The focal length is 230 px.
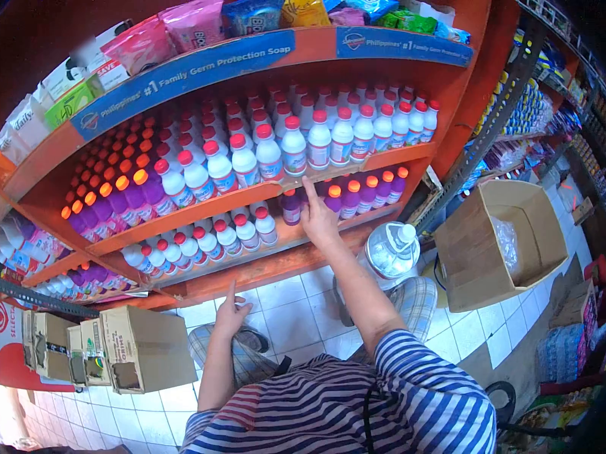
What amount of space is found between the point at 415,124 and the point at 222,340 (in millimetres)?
630

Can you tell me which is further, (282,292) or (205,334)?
(282,292)

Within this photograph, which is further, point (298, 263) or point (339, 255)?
point (298, 263)

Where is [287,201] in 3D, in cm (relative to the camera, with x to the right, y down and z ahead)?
(-4.4, -7.2, 65.0)

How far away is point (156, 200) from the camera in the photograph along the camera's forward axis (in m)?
0.36

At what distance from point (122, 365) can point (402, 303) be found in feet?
2.84

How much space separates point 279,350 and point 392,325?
670 mm

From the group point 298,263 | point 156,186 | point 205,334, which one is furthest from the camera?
point 298,263

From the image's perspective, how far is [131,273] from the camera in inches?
21.19

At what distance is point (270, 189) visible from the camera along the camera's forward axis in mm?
443

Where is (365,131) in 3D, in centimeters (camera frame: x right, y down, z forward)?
(12.6, -18.7, 41.8)

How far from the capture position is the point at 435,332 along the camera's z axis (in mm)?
894

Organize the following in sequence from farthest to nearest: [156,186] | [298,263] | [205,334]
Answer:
[298,263]
[205,334]
[156,186]

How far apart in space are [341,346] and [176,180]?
0.85m

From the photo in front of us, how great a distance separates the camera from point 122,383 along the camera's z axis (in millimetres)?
456

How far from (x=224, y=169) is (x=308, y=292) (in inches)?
28.88

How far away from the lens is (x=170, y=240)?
564mm

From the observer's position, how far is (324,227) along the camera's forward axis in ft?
1.53

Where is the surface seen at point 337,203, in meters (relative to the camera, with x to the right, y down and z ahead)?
(0.099, -0.066, 0.653)

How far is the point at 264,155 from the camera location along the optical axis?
382 millimetres

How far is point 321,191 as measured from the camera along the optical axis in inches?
25.19

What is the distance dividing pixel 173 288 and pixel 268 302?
1.375ft
